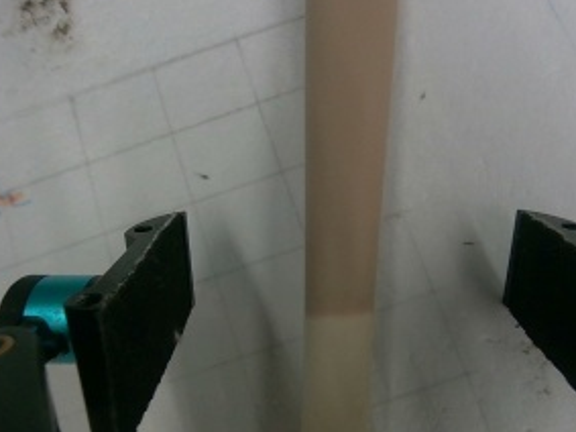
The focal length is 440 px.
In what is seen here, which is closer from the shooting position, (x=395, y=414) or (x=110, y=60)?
(x=395, y=414)

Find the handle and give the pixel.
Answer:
(344, 182)

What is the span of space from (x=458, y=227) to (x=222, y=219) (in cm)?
5.5

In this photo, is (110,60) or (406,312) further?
(110,60)

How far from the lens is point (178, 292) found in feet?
0.280

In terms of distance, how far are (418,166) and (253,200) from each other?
0.040 m

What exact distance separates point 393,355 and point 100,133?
3.57 inches

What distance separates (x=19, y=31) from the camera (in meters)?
0.125

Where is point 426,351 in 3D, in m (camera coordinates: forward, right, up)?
(0.096, 0.030, -0.030)

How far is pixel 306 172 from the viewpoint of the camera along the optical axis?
10.4 centimetres

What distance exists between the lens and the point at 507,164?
0.336 feet

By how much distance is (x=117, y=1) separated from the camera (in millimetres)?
123

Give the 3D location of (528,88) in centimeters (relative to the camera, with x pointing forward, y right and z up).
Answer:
(10.6, 5.8, 3.1)

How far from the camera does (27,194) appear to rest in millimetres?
115

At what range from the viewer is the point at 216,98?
0.114 meters

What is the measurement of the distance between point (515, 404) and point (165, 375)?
77mm

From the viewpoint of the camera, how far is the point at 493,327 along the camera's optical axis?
95 mm

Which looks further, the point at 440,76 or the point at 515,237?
the point at 440,76
